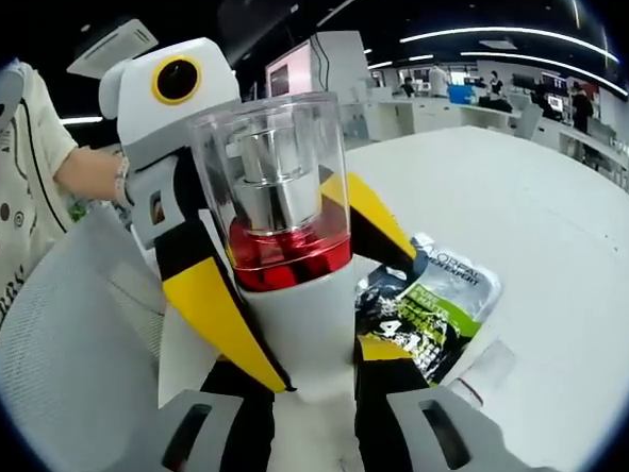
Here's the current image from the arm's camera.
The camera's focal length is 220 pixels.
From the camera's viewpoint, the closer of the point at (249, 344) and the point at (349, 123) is the point at (249, 344).
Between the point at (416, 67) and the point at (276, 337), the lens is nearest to the point at (276, 337).
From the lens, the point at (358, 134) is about 3.710 m away.
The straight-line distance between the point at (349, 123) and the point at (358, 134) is 0.259 m.
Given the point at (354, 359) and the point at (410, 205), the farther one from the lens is the point at (410, 205).
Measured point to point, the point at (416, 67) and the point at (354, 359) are 6.016 m apart.
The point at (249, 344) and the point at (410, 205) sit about 0.305 m from each other.
